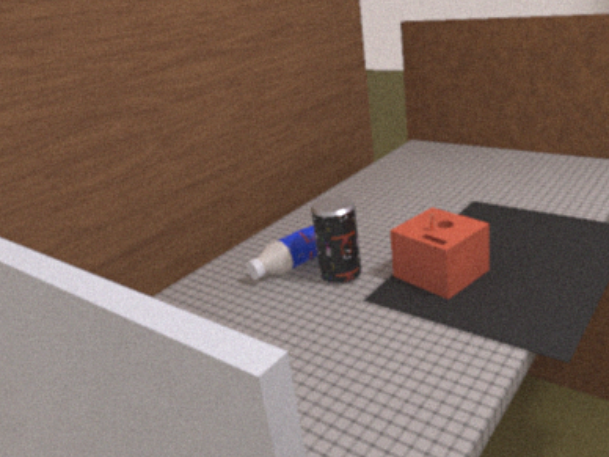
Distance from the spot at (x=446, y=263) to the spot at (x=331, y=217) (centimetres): 17
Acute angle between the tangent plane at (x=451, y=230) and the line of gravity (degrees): 84
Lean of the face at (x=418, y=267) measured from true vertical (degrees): 0
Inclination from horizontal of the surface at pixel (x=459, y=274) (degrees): 90
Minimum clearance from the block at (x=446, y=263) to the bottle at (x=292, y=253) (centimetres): 13
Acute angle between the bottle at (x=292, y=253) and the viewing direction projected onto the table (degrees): 55
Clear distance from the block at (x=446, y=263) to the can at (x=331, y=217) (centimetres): 5
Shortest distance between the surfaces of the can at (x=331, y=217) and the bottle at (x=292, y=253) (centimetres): 3
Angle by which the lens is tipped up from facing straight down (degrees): 65
